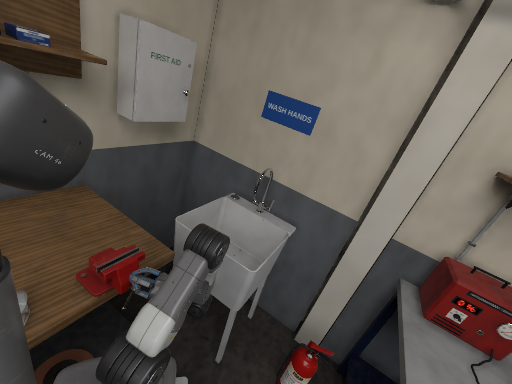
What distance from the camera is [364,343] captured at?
1.52m

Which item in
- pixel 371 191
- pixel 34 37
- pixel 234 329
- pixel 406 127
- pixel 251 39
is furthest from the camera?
pixel 234 329

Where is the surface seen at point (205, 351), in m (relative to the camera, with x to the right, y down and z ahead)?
(-0.339, 1.070, 1.561)

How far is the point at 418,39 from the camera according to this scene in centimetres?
107.4

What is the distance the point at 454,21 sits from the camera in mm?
1003

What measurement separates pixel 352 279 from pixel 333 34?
1.41 metres

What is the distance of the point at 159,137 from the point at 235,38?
0.82 meters

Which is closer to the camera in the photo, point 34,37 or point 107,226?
point 34,37

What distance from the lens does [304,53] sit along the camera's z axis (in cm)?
132.5

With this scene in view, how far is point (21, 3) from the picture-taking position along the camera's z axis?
812 mm

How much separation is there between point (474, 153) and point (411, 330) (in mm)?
858

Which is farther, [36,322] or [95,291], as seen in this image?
[95,291]

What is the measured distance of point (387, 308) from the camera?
1.39 meters

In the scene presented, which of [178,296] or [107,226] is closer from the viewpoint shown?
[178,296]

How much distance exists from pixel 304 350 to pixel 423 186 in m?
1.11

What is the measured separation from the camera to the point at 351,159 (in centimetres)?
134.3

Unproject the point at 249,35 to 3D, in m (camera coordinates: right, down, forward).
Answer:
(-0.041, -0.977, 1.453)

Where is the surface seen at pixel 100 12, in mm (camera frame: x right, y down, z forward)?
(-680, -785, 1018)

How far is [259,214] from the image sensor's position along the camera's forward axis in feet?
5.35

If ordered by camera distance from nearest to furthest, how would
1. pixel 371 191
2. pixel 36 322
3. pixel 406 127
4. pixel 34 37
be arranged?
pixel 36 322, pixel 34 37, pixel 406 127, pixel 371 191

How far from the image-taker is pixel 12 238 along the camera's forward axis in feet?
2.86

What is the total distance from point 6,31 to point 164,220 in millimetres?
1493

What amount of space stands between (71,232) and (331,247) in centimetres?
140.5
